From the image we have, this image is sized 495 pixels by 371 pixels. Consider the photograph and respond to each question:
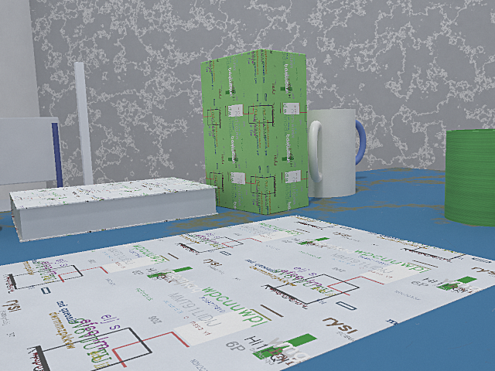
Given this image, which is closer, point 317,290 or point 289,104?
point 317,290

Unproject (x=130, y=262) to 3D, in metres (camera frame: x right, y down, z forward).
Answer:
(-0.076, 0.050, 0.292)

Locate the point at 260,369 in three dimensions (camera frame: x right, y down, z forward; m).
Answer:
(0.005, 0.065, 0.158)

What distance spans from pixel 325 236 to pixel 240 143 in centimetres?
14.9

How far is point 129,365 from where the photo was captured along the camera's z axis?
163 mm

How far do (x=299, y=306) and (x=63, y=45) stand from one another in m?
4.632

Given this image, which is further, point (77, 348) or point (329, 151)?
point (329, 151)

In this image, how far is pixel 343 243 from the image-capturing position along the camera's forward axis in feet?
1.045

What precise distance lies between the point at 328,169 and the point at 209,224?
0.602 feet

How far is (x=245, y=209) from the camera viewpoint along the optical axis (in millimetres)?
453

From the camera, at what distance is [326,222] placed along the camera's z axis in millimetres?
391

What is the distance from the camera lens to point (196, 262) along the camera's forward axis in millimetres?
287

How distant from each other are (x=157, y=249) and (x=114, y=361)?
15.7 cm

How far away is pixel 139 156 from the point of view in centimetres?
424.6

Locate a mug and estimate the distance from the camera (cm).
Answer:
[331, 152], 51.7 cm

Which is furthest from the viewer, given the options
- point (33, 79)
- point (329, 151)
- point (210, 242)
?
point (33, 79)

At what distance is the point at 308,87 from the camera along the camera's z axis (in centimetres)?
382.9

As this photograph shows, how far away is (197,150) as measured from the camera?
4.115 m
